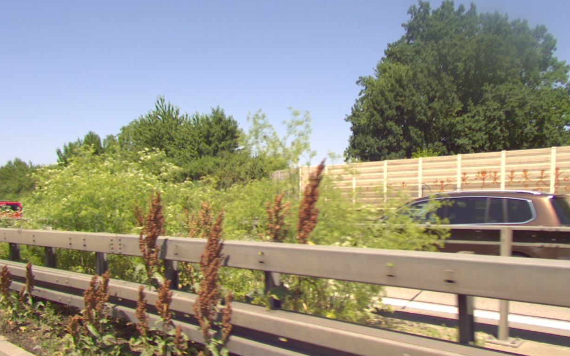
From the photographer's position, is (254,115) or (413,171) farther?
(413,171)

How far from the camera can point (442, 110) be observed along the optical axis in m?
37.5

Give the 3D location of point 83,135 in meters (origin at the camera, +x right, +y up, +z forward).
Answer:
(-28.32, 5.73, 65.94)

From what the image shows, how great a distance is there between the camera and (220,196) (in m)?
5.12

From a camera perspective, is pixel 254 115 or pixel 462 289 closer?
pixel 462 289

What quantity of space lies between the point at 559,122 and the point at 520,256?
43.4 meters

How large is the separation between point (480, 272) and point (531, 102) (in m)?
41.4

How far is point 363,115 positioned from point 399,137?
4.51 m

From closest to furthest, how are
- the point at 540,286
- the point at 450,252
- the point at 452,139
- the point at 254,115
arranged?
the point at 540,286 < the point at 450,252 < the point at 254,115 < the point at 452,139

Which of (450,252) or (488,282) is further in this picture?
(450,252)

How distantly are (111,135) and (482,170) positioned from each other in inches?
2783

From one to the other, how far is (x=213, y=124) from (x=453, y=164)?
33.4 meters

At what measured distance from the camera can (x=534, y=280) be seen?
79.5 inches

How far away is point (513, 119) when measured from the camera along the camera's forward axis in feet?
139

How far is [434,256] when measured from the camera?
237 centimetres

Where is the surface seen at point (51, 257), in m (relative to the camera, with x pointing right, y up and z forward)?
(-4.01, -1.33, 7.96)

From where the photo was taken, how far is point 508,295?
6.84 feet

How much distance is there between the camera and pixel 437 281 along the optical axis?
7.66 feet

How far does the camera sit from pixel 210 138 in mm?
50367

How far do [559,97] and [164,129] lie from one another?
40.9 meters

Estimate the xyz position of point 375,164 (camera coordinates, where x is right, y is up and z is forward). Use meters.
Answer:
(4.93, 0.68, 25.51)

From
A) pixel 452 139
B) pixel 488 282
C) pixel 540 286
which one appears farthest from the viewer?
pixel 452 139

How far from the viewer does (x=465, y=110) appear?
156 ft
